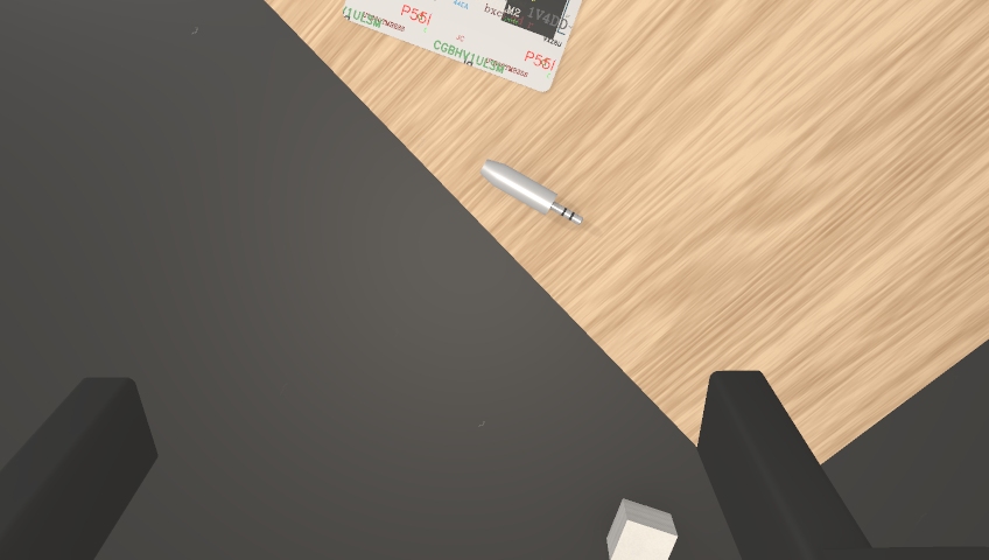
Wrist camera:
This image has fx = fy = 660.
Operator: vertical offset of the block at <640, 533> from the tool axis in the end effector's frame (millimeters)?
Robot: Down: 157 mm.
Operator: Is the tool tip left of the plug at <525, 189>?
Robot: Yes.
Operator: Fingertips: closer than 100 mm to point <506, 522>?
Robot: No.
